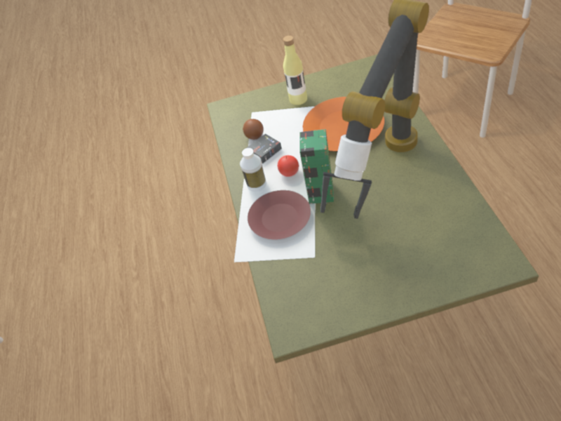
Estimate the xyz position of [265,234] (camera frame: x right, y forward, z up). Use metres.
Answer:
(-0.040, 1.437, -0.063)

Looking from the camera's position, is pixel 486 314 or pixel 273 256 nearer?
pixel 273 256

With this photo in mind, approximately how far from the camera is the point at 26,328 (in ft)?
8.106

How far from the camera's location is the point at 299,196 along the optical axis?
4.918 feet

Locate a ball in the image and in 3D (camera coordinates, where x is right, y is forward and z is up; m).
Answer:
(253, 129), at (-0.083, 1.659, 0.249)

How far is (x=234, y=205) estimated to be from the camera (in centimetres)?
154.3

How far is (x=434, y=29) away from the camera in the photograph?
2678 millimetres

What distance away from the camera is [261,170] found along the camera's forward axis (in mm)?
1523

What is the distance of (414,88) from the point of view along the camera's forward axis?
2.822 meters

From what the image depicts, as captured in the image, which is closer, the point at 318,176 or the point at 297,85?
the point at 318,176

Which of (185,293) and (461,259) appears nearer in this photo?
(461,259)

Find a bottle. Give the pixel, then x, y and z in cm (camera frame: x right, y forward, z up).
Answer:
(252,170), at (-7.7, 149.8, 11.0)

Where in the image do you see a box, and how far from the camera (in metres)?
[315,164], 1.380 metres

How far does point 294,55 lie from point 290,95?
146mm

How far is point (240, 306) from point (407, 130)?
46.53 inches

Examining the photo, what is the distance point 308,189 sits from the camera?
1451 millimetres

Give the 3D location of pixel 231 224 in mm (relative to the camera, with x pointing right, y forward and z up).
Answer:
(-242, 2677, -68)

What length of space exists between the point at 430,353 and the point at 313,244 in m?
0.960

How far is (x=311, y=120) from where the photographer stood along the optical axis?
170.7cm

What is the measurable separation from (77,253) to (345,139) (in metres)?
1.909
